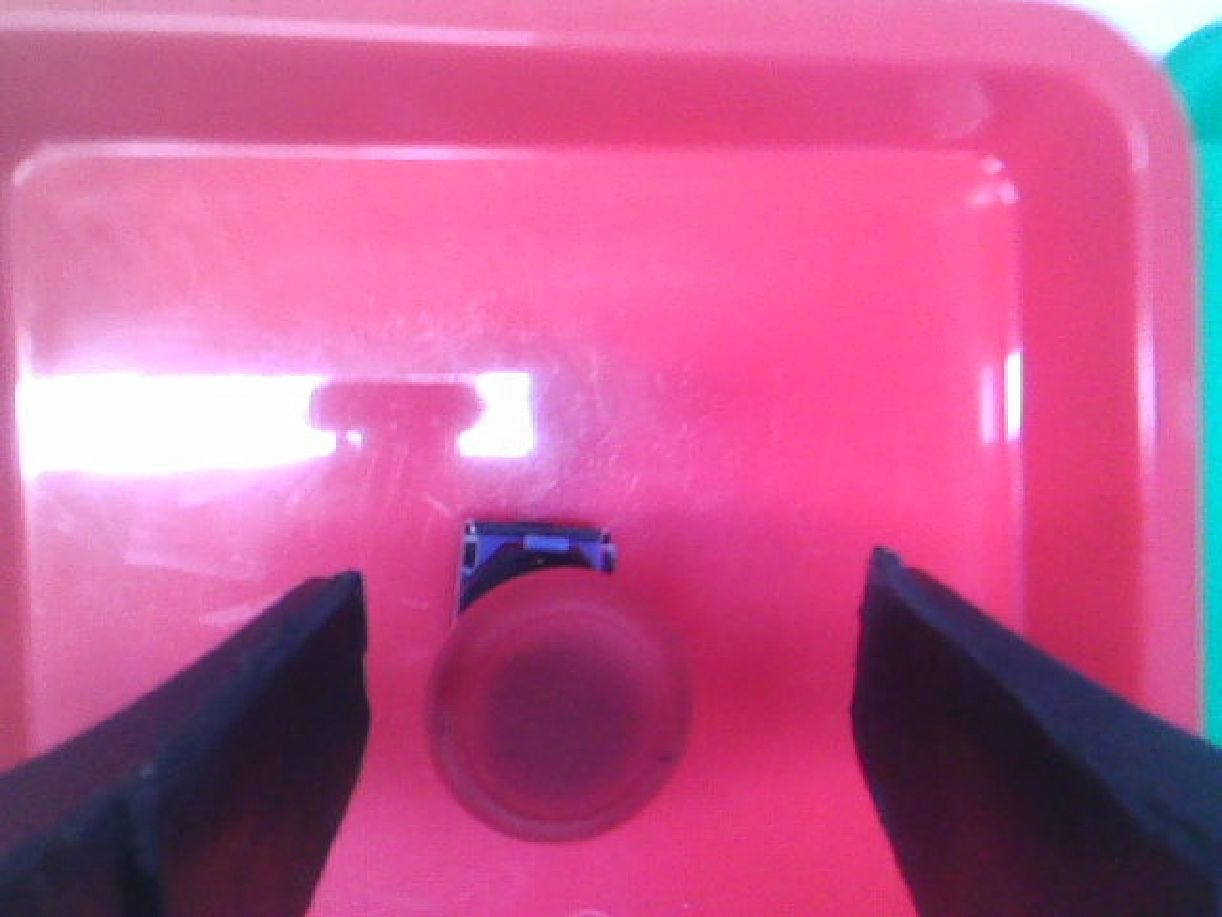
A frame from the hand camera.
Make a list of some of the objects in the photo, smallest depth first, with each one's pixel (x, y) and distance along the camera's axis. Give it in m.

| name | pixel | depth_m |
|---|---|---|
| red round object | [558, 709] | 0.132 |
| red plastic tray | [764, 298] | 0.213 |

